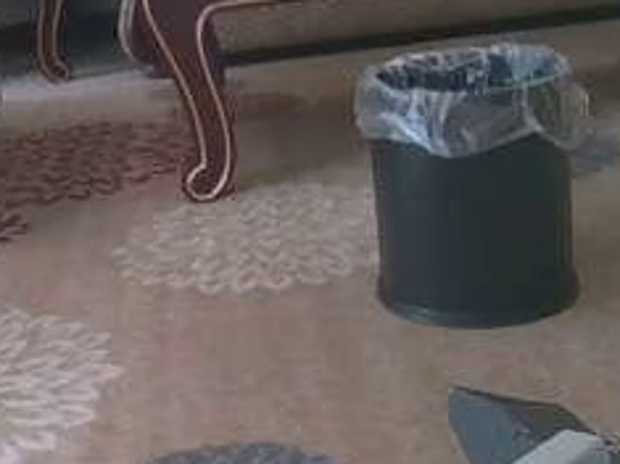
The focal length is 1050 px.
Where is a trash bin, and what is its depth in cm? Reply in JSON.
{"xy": [473, 130], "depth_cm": 104.7}
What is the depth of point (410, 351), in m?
1.096
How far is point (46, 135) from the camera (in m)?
2.322
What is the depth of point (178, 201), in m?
1.717
